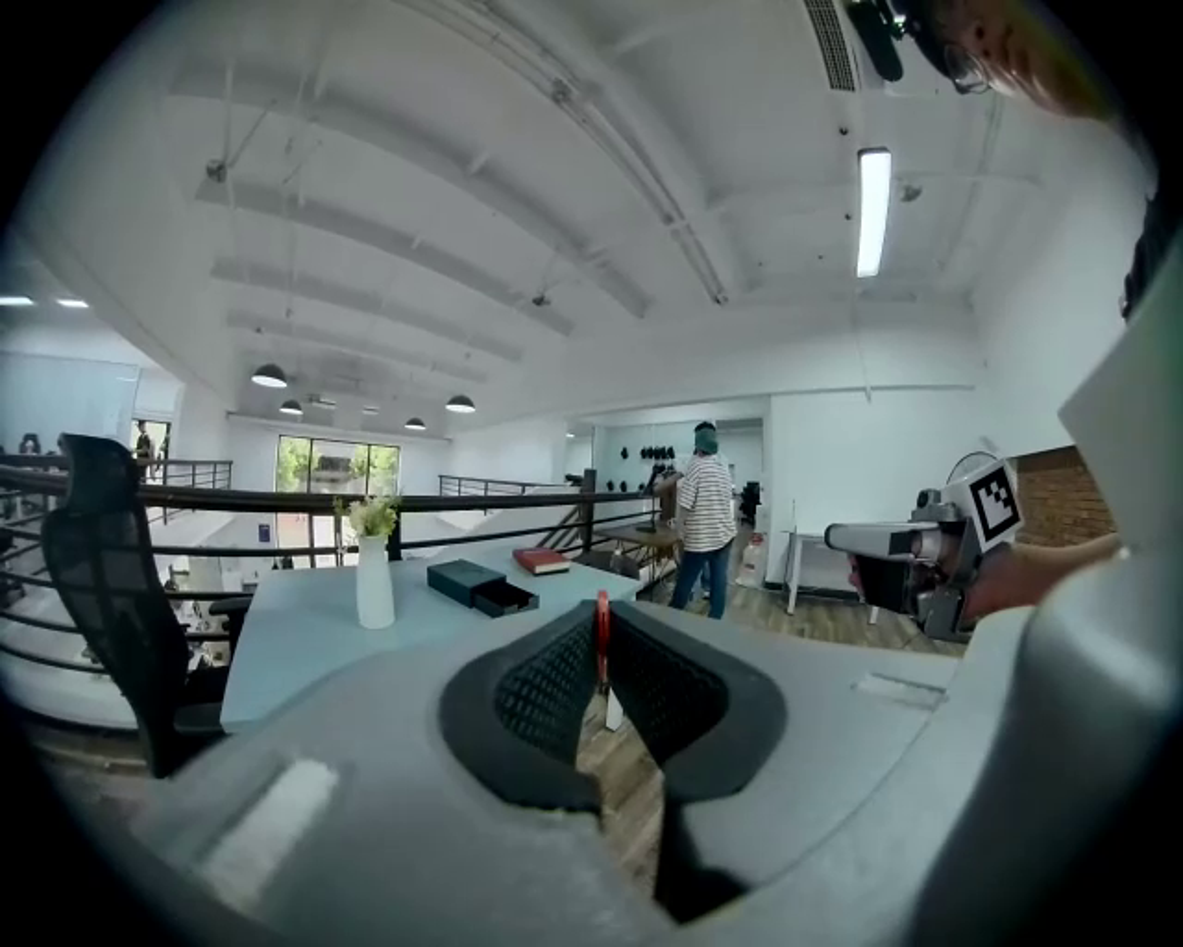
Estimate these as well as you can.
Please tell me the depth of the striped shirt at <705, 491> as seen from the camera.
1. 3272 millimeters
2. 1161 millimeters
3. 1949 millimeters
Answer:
3.
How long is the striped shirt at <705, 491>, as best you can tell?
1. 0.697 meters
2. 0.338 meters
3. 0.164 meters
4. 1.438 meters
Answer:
1.
